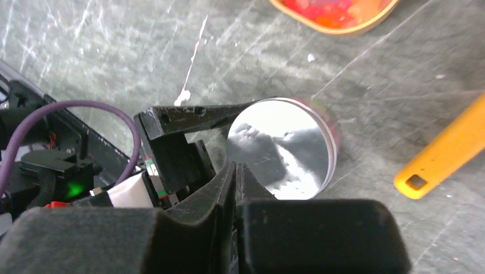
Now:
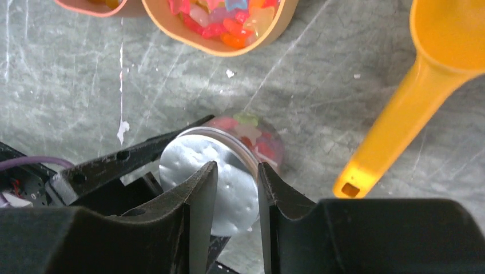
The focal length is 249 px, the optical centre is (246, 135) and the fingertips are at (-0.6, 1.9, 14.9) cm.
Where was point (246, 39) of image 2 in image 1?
[344, 24]
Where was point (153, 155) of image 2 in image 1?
[223, 118]
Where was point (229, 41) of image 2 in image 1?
[326, 24]
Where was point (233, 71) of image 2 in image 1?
[315, 56]
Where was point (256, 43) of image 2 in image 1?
[357, 27]
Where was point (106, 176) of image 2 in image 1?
[184, 124]
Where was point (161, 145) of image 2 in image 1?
[233, 111]
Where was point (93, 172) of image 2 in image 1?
[175, 116]
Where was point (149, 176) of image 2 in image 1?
[201, 143]
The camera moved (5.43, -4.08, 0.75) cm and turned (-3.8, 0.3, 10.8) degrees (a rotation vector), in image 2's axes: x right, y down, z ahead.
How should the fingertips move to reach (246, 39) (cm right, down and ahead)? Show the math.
Match in image 1: (344, 24)
Lens distortion: small
Without the rotation = (344, 24) rotated by (3.8, -0.3, -10.8) degrees = (321, -13)
Shift in x = 321 − 246 = 75 px
Pixels from centre = 321 − 246 = 75 px
Depth = (focal length × move right − pixels from centre × move ahead) / shift = (249 × 5.43 − 75 × 0.75) / 75 = (1352.07 − 56.25) / 75 = 1295.82 / 75 = 17.3 cm
Right of the camera = (x − centre x) × depth / focal length = (246 − 246) × 17.3 / 249 = 0.0 cm
Down from the camera = (y − centre y) × depth / focal length = (39 − 135) × 17.3 / 249 = -6.7 cm
Offset = (right, down, depth) − fingertips = (0.0, -6.7, 17.3) − (-0.6, 1.9, 14.9) = (0.6, -8.6, 2.4) cm
If I closed now, would that point be between the fingertips? no
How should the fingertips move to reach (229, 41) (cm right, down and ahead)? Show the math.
Match in image 1: (326, 24)
Lens distortion: small
Without the rotation = (326, 24) rotated by (3.8, -0.3, -10.8) degrees = (303, -10)
Shift in x = 303 − 229 = 74 px
Pixels from centre = 303 − 246 = 57 px
Depth = (focal length × move right − pixels from centre × move ahead) / shift = (249 × 5.43 − 57 × 0.75) / 74 = (1352.07 − 42.75) / 74 = 1309.32 / 74 = 17.7 cm
Right of the camera = (x − centre x) × depth / focal length = (229 − 246) × 17.7 / 249 = -1.2 cm
Down from the camera = (y − centre y) × depth / focal length = (41 − 135) × 17.7 / 249 = -6.7 cm
Offset = (right, down, depth) − fingertips = (-1.2, -6.7, 17.7) − (-0.6, 1.9, 14.9) = (-0.6, -8.6, 2.8) cm
If I closed now, would that point be between the fingertips? no
